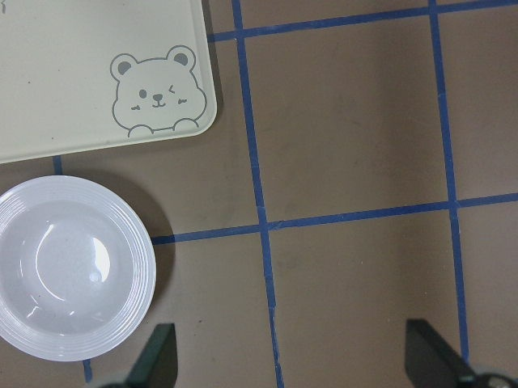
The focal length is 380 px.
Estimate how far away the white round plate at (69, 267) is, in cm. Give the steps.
Actual span ≈ 22.4 cm
Edge pixels: (78, 178), (78, 360)
Span in the image = 360 − 178 = 182 px
Depth = focal length × actual span / span in the image = 380 × 22.4 / 182 = 46.8 cm
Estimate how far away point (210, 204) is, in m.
0.473
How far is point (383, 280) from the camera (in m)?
0.478
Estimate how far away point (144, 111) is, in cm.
46.3
